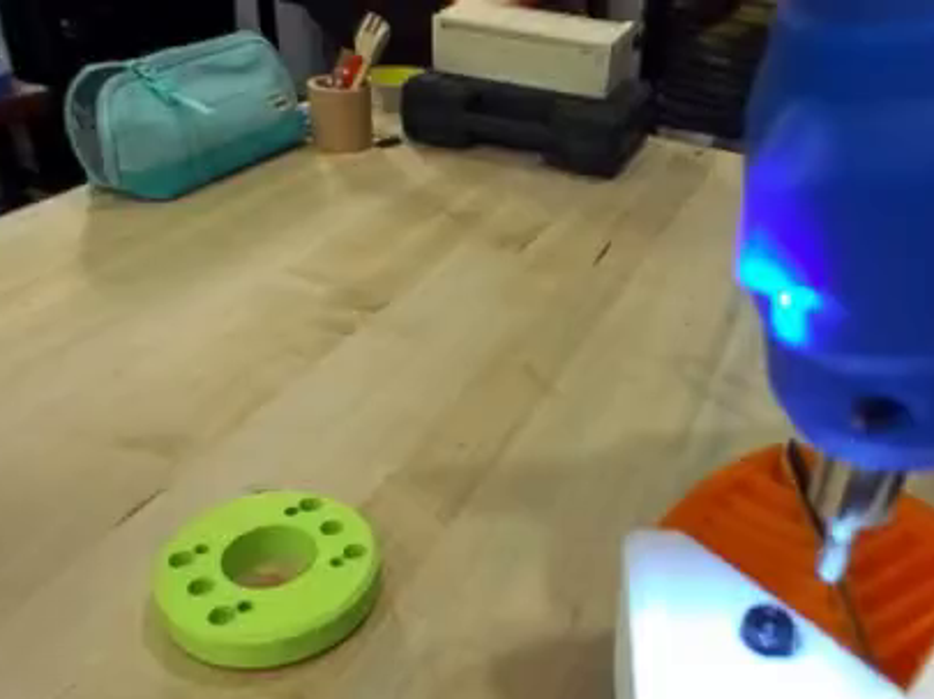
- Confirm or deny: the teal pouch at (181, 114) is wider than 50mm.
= yes
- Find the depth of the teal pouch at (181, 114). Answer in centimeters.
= 66.9
